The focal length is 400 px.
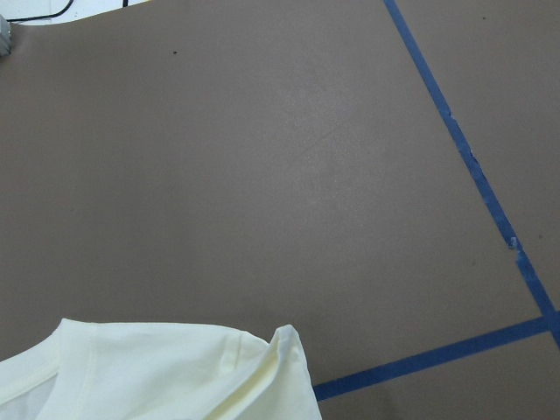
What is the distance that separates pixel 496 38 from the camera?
1.209 feet

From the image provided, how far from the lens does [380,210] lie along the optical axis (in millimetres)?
315

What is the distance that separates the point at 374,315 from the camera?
0.29 m

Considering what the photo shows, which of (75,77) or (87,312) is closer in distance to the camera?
(87,312)

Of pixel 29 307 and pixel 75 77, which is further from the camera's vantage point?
pixel 75 77

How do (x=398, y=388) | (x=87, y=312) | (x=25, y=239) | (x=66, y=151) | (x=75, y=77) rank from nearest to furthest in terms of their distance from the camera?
(x=398, y=388) → (x=87, y=312) → (x=25, y=239) → (x=66, y=151) → (x=75, y=77)

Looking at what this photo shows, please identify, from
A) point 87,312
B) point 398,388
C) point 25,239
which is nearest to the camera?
point 398,388

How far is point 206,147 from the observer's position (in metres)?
0.35

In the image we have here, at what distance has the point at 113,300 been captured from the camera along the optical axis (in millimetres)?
304

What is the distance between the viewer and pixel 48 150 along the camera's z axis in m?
0.36

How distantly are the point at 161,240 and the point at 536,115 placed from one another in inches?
12.76

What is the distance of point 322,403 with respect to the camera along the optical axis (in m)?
0.27

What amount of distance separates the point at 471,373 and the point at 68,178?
13.59 inches

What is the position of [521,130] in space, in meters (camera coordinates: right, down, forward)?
(0.197, -0.064, 0.331)

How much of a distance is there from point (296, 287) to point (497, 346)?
0.465ft

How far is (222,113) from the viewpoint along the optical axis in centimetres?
36.0

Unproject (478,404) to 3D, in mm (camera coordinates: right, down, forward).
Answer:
(127, 127, 260)

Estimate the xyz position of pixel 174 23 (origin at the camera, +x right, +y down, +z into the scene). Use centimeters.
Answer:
(-10.6, -18.6, 40.4)

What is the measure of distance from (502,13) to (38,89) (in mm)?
445

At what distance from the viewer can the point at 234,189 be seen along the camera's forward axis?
33.1 cm

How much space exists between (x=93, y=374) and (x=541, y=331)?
0.31 m

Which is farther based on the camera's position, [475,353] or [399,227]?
[399,227]

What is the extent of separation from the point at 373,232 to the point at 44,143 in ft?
0.98
